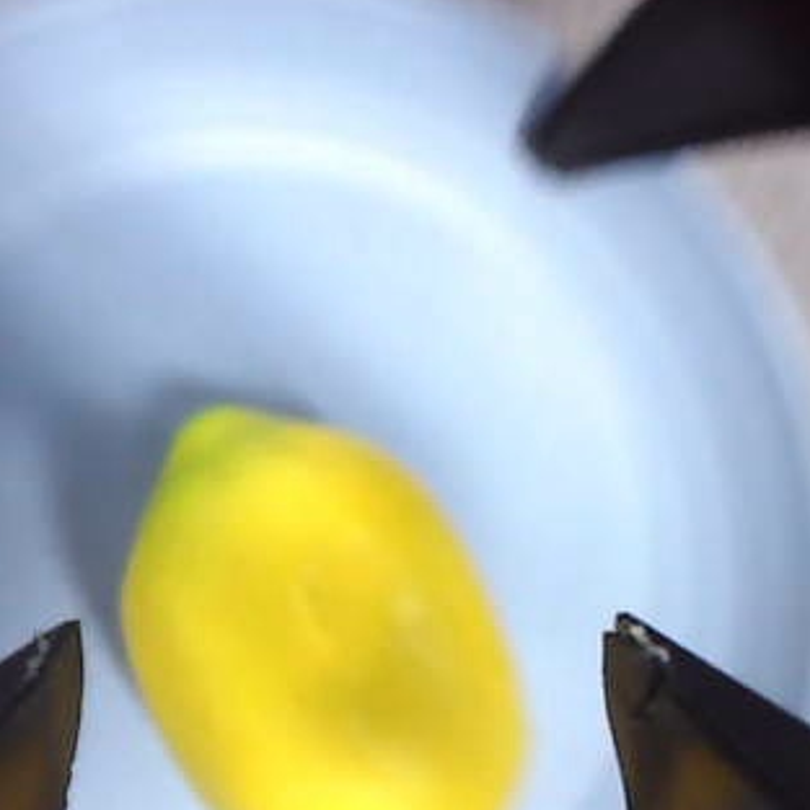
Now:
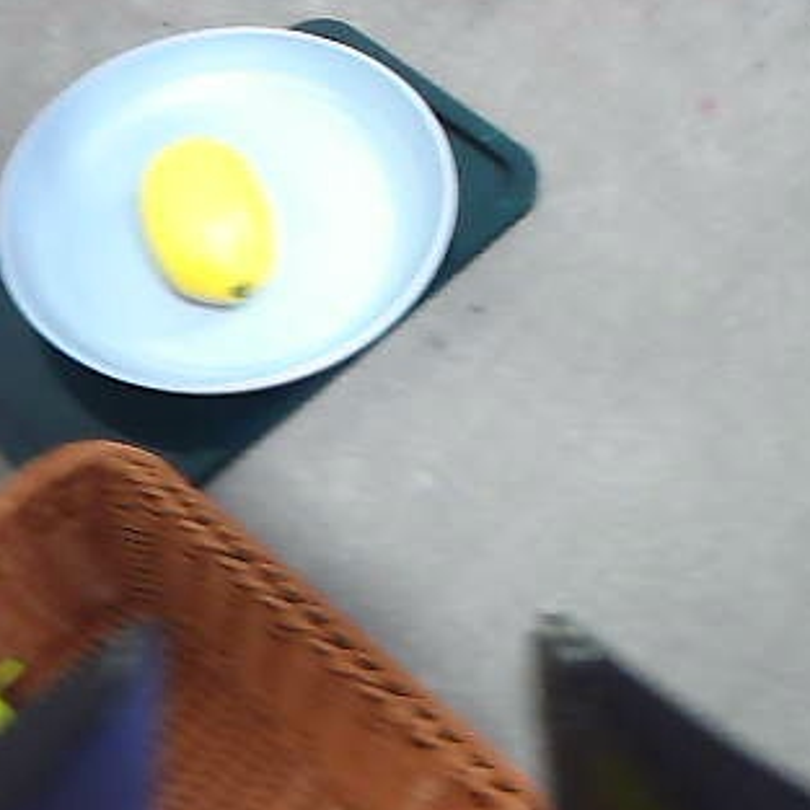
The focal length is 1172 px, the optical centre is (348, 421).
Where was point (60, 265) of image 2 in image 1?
out of view
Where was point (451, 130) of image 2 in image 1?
out of view
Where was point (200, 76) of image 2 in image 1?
out of view
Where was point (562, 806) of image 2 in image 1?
on the gripper
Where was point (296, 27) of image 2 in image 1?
out of view
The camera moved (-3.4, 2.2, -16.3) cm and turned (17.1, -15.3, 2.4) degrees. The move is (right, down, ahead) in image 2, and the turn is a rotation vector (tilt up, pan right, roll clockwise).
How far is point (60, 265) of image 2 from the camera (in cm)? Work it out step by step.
Same point in image 1: out of view, so can't triangulate
Depth ≈ 52.8 cm
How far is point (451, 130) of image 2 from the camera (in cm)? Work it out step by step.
Same point in image 1: out of view, so can't triangulate
Depth ≈ 56.8 cm
